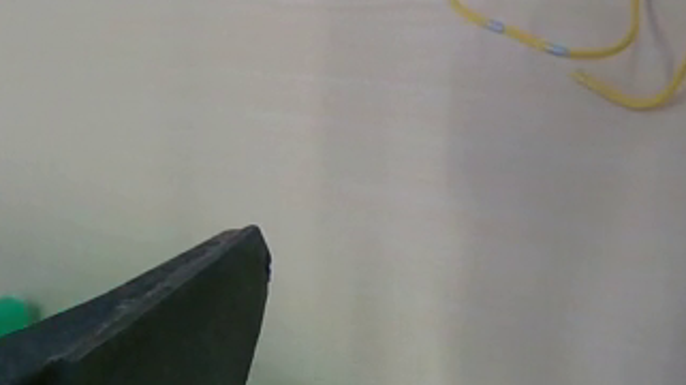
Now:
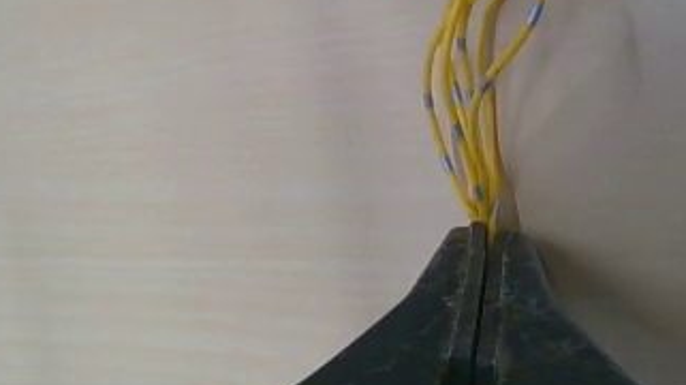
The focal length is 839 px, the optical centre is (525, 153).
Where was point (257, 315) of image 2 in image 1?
out of view
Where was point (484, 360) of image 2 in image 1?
on the gripper
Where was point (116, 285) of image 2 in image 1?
out of view
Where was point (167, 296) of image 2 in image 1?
out of view
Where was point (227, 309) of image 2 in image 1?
out of view
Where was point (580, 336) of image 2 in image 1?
on the gripper
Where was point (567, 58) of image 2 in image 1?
out of view
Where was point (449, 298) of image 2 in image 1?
on the gripper
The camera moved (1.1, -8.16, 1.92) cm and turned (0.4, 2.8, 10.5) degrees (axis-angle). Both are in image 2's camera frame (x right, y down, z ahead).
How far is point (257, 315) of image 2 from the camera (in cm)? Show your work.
Match in image 1: out of view, so can't triangulate
Depth by eye ≈ 17.9 cm
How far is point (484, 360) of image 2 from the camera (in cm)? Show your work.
Match in image 1: it moves with the camera, so can't triangulate
Depth by eye ≈ 8.8 cm
